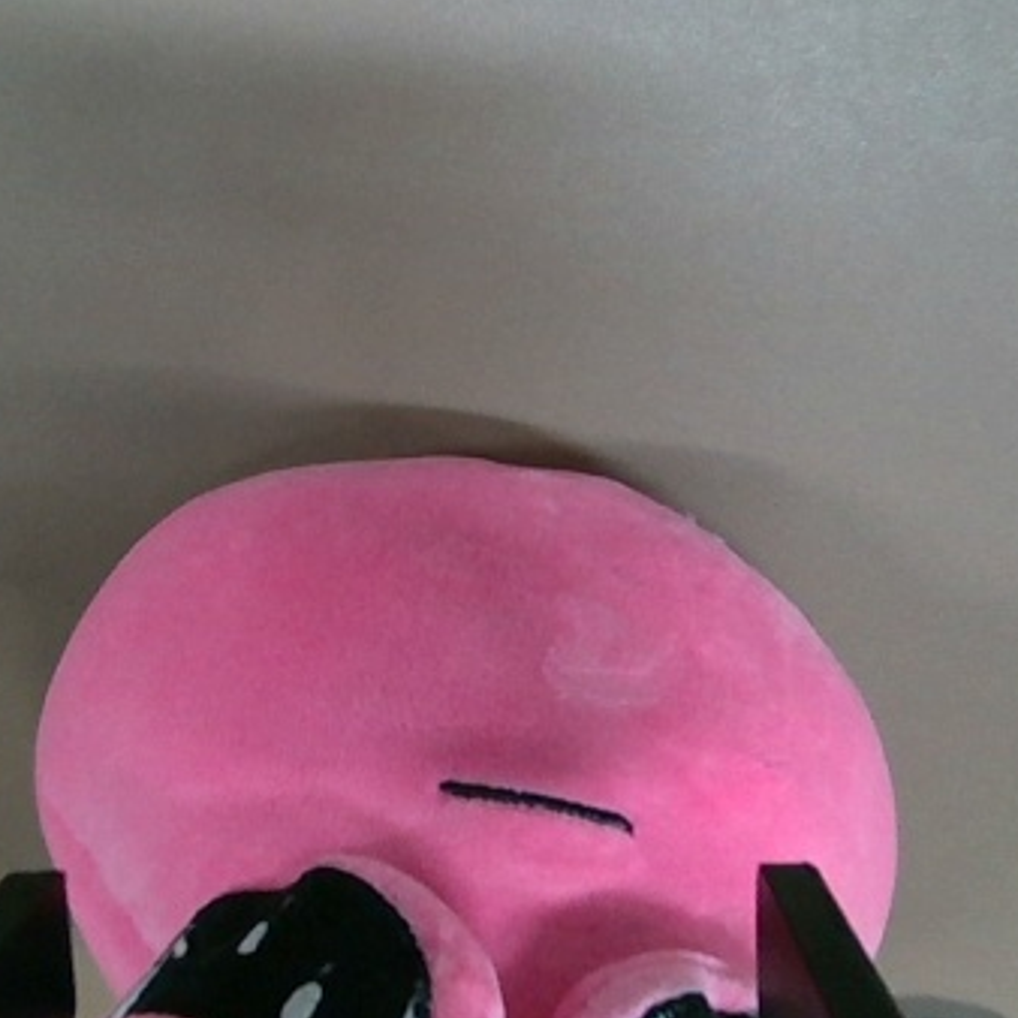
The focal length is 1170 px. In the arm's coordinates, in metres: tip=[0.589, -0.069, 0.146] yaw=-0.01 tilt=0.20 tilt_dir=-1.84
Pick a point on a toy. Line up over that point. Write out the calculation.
Toy: at (429, 751)
Going straight down, the gripper lands at: (432, 776)
Offset right in the image ~ 0.000 m
Offset up in the image ~ 0.002 m
Image right, in the arm's axes = (cos(yaw), sin(yaw)) = (cos(-0.01), sin(-0.01)) = (1.000, -0.010)
Image up, in the arm's axes = (-sin(yaw), cos(yaw)) = (0.010, 1.000)
Move = offset right * image right + offset up * image up = 0.000 * (1.000, -0.010) + 0.002 * (0.010, 1.000) = (0.000, 0.002) m
Goal = tip + move = (0.589, -0.069) + (0.000, 0.002) = (0.589, -0.067) m
Length of the move = sqrt(0.000**2 + 0.002**2) = 0.002 m
Lined up before the move (within 0.02 m)? 0.002 < 0.02, so yes
